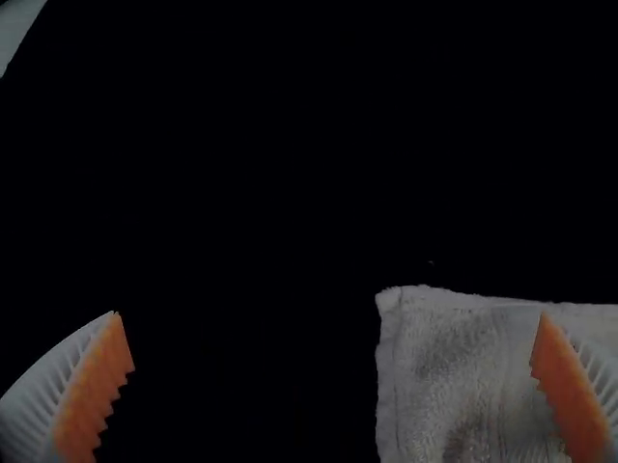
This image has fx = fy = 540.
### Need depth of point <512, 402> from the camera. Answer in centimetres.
Roughly 21.3cm.

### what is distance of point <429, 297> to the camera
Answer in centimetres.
Roughly 24.6cm.

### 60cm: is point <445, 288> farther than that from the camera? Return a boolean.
False

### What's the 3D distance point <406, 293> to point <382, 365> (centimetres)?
Roughly 3.6cm.

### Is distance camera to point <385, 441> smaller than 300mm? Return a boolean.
True

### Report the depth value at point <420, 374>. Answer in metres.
Roughly 0.221m.

